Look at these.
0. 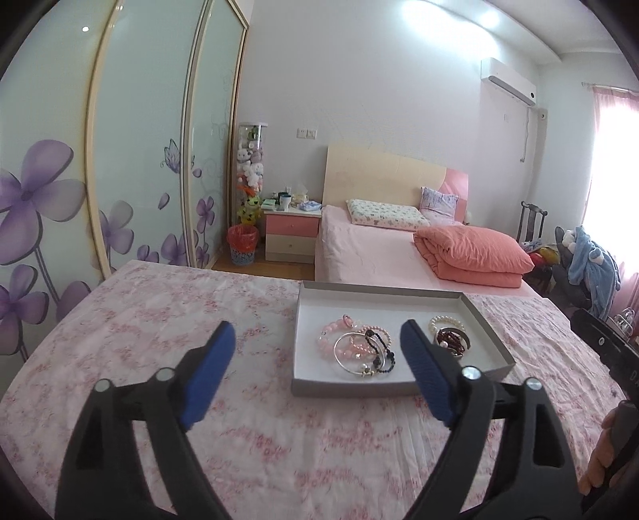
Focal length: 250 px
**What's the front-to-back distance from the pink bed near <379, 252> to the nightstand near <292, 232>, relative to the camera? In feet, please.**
roughly 1.9 ft

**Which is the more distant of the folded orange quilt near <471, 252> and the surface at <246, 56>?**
the surface at <246, 56>

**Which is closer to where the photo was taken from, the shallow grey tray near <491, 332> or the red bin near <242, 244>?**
the shallow grey tray

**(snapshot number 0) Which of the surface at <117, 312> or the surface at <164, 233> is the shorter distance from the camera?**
the surface at <117, 312>

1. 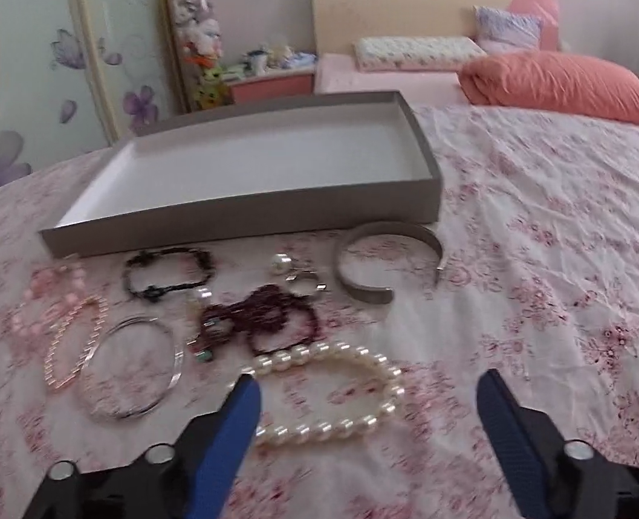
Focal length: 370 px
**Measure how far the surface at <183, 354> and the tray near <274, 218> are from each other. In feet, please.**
roughly 0.3 ft

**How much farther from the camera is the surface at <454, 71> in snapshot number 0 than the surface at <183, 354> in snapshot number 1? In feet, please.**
4.8 ft

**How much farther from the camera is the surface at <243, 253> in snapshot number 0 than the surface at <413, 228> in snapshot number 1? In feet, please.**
5.6 ft

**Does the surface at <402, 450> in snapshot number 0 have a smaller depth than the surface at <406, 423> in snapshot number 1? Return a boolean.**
false

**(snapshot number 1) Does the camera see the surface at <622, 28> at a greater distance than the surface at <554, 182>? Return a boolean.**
true

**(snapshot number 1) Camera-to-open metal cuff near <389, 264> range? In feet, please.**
roughly 0.7 ft

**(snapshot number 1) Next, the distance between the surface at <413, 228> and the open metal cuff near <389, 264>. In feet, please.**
roughly 0.1 ft

